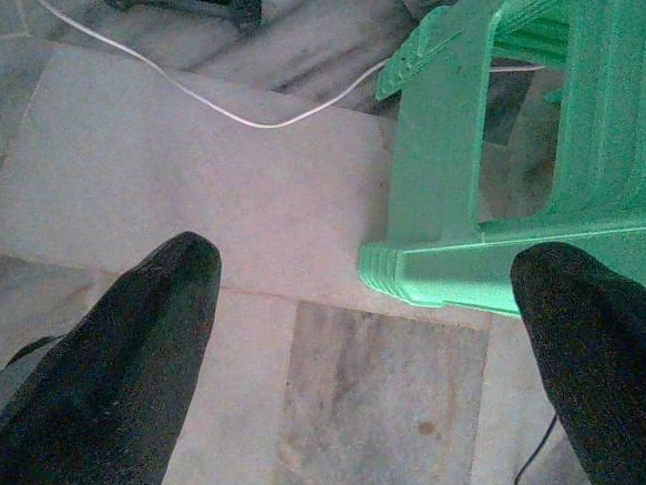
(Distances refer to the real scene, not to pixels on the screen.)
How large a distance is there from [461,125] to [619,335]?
41.0 centimetres

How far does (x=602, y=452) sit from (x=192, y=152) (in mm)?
662

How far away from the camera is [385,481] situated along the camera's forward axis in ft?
2.37

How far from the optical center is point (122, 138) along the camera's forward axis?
0.65 meters

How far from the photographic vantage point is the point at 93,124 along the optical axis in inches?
25.30

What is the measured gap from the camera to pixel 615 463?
0.218 feet

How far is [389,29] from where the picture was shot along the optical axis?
2.288 ft

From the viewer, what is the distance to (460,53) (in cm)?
45.3

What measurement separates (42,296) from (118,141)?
24.3 cm

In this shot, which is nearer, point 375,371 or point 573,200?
point 573,200

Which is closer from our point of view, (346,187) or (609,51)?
(609,51)

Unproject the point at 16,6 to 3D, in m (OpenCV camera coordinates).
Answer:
(-0.422, -0.325, 0.619)

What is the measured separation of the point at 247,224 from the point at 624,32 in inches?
20.01

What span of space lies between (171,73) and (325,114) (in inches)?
9.21

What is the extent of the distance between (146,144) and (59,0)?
0.746 ft

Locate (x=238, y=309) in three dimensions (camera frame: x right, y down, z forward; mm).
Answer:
(-126, 100, 677)

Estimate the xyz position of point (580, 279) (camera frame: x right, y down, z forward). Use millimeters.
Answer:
(45, 6, 77)

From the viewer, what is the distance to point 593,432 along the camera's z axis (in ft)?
0.23

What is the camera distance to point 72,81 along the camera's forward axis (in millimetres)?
636

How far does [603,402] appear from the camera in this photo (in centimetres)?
6.8
